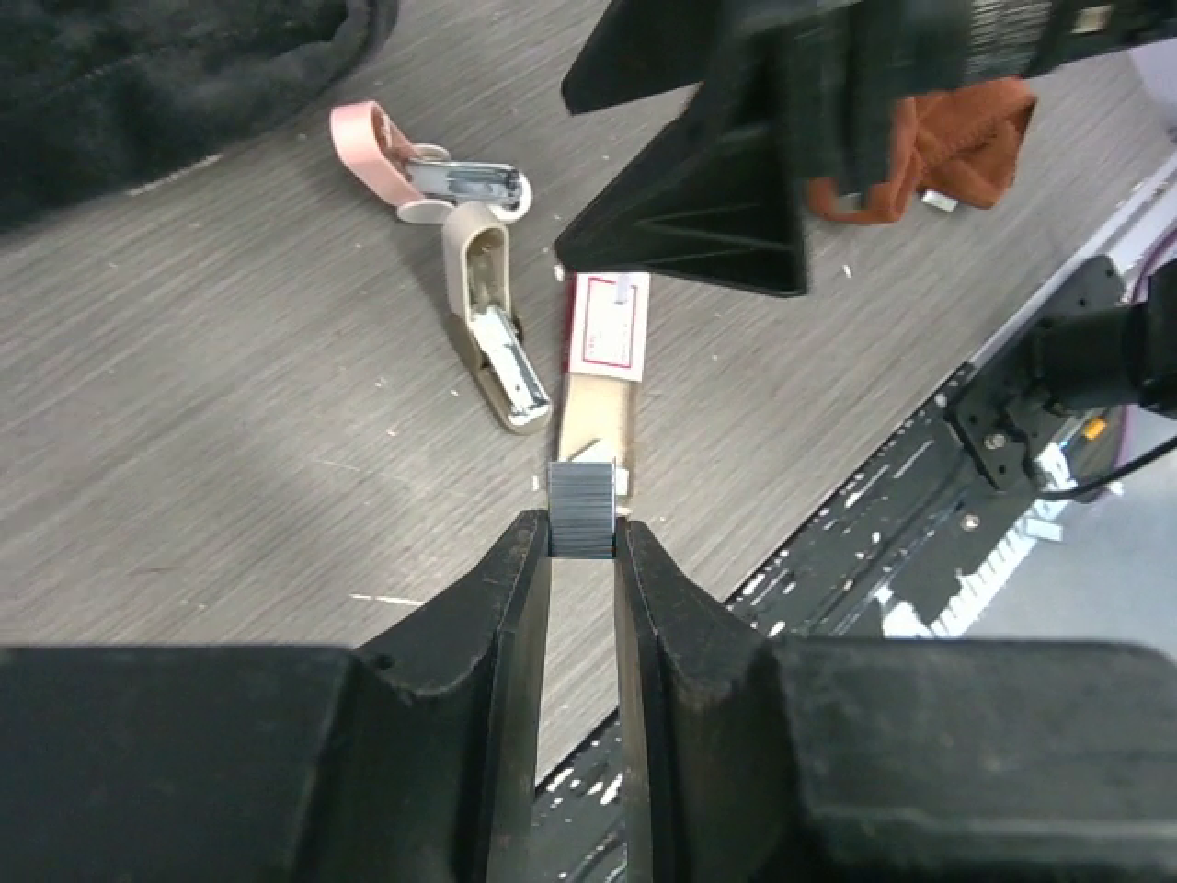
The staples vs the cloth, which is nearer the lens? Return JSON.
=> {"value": "staples"}
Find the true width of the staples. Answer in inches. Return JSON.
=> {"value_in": 0.5}
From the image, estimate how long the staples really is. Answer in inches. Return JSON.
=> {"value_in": 0.7}
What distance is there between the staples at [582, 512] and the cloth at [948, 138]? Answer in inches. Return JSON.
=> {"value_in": 15.6}
